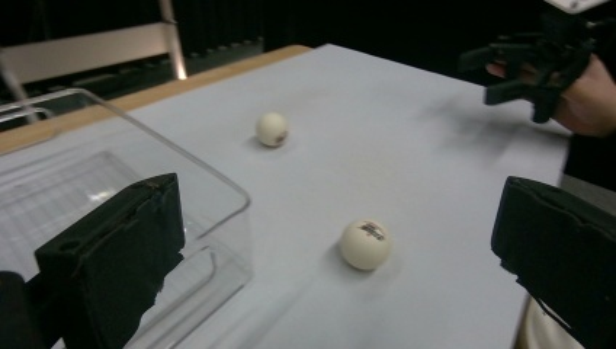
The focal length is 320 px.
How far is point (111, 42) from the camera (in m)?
1.474
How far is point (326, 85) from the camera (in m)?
0.551
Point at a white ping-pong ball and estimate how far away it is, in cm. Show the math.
Pixel: (366, 237)
Endpoints: (347, 226), (383, 262)
Apparent size = sqrt((383 - 347)**2 + (262 - 226)**2) = 51 px
Actual size ~ 3.8 cm
Depth = focal length * actual size / apparent size = 320 * 3.8 / 51 = 23.8 cm
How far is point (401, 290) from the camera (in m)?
0.245
